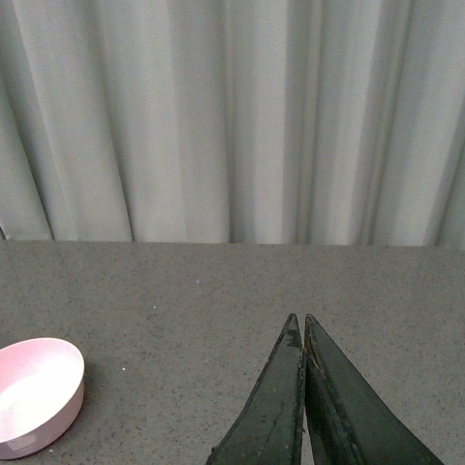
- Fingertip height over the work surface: 0.292 metres
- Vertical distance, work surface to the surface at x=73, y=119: 0.221 metres
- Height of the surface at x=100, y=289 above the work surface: 0.000 metres
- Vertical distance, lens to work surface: 0.362 metres
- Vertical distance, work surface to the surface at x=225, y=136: 0.187 metres
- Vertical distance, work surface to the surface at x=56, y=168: 0.145 metres
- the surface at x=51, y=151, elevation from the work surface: 0.168 metres
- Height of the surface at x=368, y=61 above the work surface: 0.301 metres
